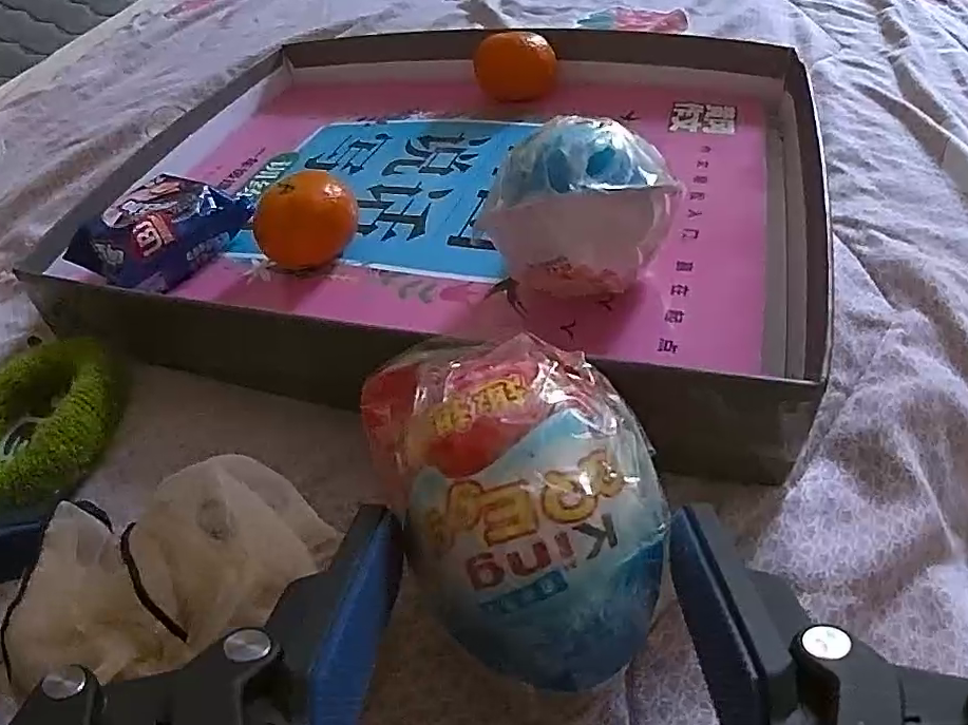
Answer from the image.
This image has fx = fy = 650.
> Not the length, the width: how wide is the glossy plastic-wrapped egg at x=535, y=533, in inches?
approx. 1.9 inches
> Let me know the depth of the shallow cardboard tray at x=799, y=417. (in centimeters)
approx. 13.7 centimeters
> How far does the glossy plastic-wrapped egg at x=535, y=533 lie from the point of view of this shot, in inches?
approx. 4.1 inches
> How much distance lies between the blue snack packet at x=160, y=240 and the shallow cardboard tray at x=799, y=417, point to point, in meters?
approx. 0.225 meters
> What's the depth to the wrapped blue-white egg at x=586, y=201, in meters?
approx. 0.154 meters
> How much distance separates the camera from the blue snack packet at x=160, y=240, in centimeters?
approx. 21.5 centimeters
